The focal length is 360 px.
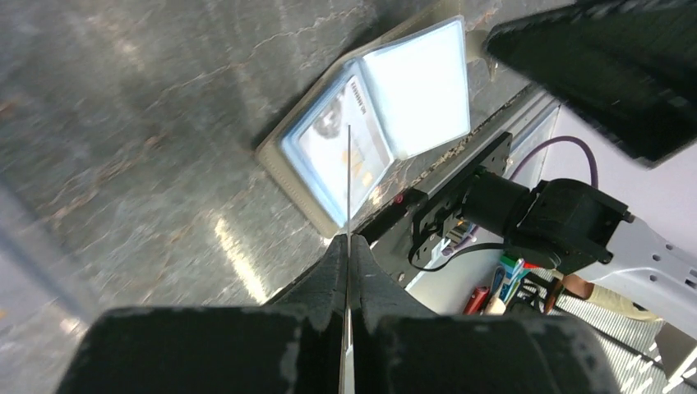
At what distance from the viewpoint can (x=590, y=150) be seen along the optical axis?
59.8 centimetres

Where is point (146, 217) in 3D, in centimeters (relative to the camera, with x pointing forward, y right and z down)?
(16.2, -9.5, 0.9)

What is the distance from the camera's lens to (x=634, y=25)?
0.379ft

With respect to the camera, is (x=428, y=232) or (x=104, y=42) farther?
(x=428, y=232)

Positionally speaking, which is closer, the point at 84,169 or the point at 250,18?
the point at 84,169

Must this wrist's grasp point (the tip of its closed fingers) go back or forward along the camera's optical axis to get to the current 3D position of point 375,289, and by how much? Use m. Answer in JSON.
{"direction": "back", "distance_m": 0.062}

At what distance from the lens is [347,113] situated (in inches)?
8.37

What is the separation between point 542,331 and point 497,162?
17.63 inches

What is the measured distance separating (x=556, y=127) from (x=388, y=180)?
47.6 cm

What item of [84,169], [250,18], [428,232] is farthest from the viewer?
[428,232]

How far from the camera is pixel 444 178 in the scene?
0.37 meters

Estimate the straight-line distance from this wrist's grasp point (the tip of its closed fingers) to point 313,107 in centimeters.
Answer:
8.4

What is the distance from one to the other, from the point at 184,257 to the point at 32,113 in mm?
92

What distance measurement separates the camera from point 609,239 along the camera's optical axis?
32.0cm

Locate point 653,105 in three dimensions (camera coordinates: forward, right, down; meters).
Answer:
(0.129, 0.109, -0.034)

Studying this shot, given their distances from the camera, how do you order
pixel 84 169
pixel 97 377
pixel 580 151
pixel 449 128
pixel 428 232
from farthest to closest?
pixel 580 151 > pixel 428 232 > pixel 449 128 > pixel 84 169 > pixel 97 377

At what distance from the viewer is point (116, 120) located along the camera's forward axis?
5.39 inches

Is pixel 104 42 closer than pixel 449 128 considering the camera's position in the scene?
Yes

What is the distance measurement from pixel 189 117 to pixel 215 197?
4.4cm

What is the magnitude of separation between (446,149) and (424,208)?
0.208 feet

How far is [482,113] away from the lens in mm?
383

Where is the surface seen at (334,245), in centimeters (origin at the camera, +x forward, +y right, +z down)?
(12.7, -0.7, 1.7)

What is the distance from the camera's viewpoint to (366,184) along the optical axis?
0.26 m

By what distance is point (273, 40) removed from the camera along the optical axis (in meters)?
0.17

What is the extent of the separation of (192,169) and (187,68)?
46 mm

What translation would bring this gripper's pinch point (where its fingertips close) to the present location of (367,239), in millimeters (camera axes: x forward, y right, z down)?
(173, 14, 18)

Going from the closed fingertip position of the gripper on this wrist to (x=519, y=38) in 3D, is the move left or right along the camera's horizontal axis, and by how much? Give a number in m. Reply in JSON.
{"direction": "right", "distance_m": 0.065}
